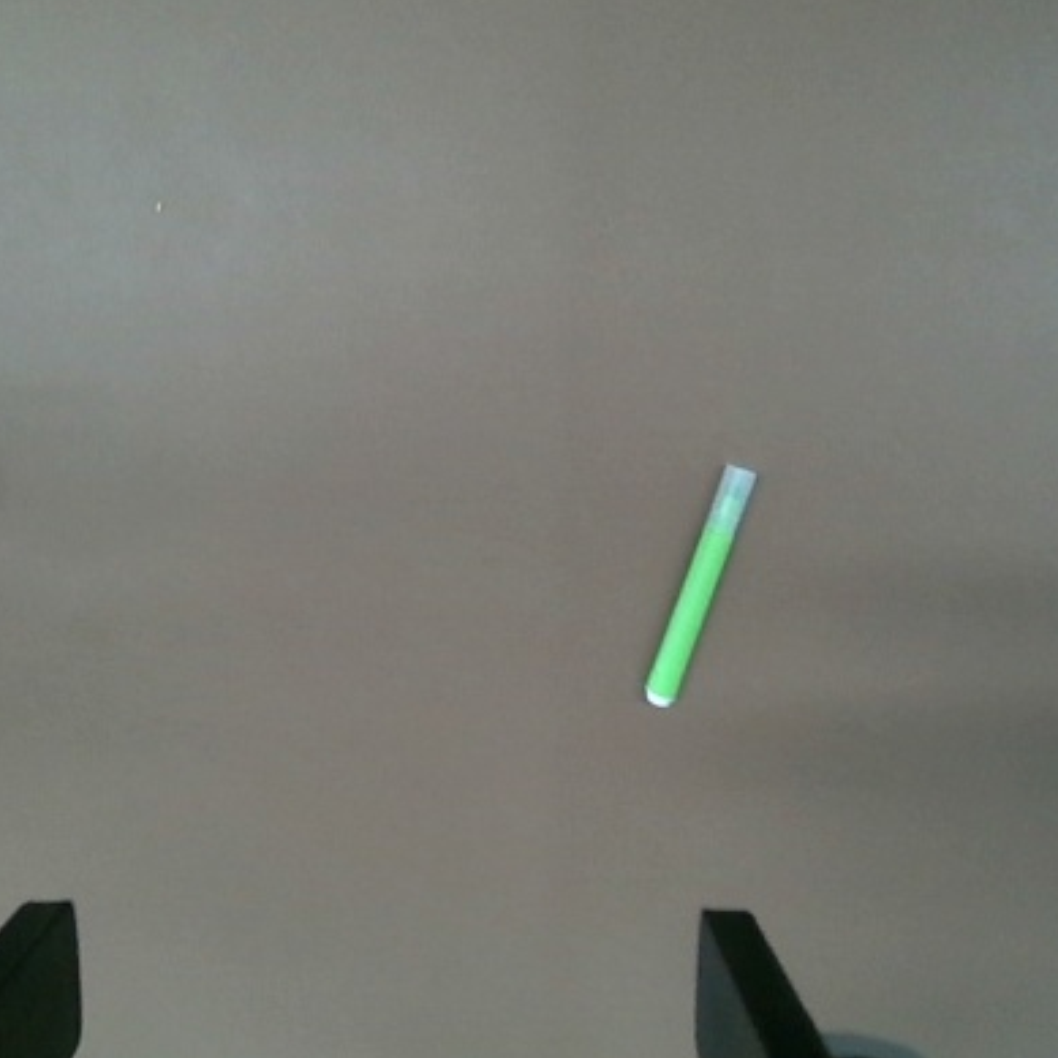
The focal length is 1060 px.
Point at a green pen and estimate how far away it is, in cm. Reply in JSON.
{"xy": [664, 681], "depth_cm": 55.8}
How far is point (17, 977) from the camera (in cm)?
12.8
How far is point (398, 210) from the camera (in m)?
0.531
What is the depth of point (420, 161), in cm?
52.4
